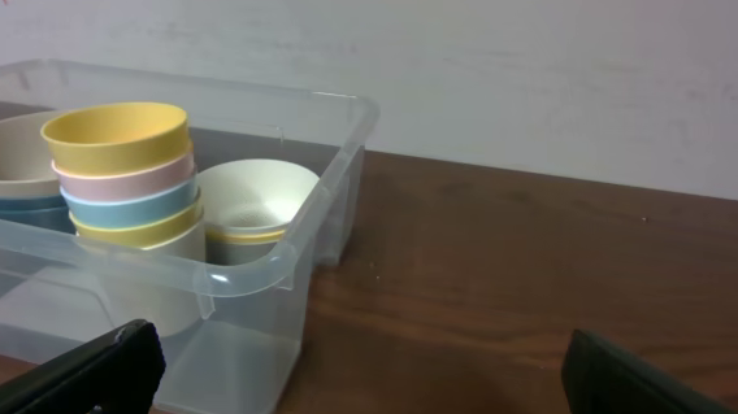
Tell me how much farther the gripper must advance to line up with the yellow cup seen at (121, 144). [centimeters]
approx. 13.2 cm
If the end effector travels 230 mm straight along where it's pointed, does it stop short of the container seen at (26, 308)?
nope
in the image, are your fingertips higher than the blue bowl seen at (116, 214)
nope
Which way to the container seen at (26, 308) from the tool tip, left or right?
left
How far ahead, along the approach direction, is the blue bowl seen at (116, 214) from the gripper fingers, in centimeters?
approx. 13.3 cm
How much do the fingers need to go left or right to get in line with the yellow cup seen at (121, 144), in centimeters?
left by 11.9 cm
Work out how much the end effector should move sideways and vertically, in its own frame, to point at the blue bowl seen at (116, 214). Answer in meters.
left by 0.131 m and down by 0.027 m
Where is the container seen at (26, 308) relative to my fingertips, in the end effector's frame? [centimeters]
left by 18.5 cm, down by 7.8 cm and forward by 11.6 cm
